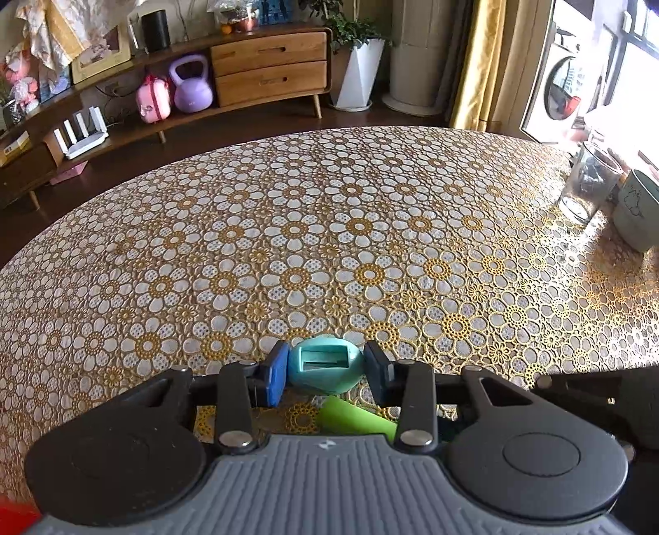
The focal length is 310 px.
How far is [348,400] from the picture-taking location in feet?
0.470

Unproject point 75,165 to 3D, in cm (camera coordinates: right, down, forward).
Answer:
(-117.0, -50.5, 101.3)

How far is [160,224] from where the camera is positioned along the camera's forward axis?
0.226 metres

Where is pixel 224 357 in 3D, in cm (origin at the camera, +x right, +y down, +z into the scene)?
(-5.7, 4.7, 16.0)

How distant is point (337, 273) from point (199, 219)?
120 mm

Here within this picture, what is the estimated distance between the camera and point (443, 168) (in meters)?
0.275

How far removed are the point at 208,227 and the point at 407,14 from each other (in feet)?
4.982

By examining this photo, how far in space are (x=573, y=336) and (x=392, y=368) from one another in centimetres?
16.4

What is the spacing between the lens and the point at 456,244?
21.3cm

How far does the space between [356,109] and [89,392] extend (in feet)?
5.252

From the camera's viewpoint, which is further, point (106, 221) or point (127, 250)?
point (106, 221)

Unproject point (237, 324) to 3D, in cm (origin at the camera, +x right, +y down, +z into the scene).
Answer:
(-5.2, 3.0, 17.3)

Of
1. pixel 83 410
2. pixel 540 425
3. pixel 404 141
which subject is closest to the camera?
pixel 540 425

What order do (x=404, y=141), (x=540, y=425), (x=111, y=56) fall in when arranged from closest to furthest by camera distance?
(x=540, y=425) → (x=404, y=141) → (x=111, y=56)

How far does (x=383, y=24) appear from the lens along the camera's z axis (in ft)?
3.817

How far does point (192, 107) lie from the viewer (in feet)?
3.570

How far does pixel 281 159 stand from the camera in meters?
0.280

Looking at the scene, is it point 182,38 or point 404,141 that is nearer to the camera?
point 404,141

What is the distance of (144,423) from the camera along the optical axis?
6.1 cm

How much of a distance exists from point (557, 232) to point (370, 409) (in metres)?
0.239

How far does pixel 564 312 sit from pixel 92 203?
1.451ft

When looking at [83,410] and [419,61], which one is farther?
[419,61]

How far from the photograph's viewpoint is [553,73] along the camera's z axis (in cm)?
108.6
